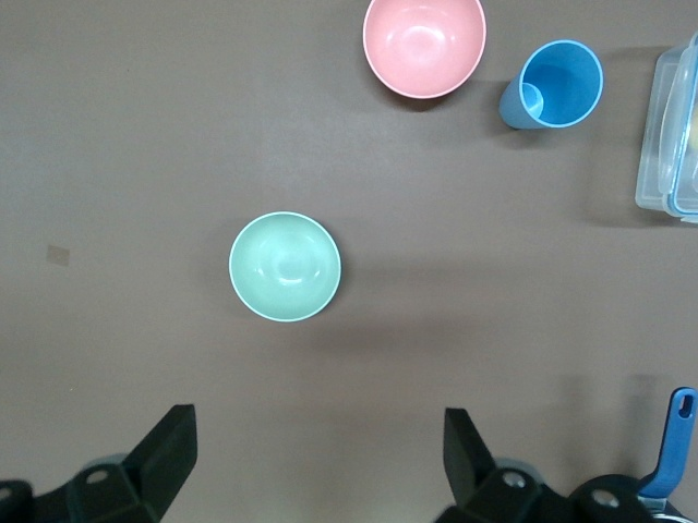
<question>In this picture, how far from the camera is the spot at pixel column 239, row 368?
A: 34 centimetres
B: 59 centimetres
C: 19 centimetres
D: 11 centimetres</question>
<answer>B</answer>
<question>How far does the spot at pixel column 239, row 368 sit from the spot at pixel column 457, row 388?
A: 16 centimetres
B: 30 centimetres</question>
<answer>B</answer>
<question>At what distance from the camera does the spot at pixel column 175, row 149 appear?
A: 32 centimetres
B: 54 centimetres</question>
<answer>B</answer>
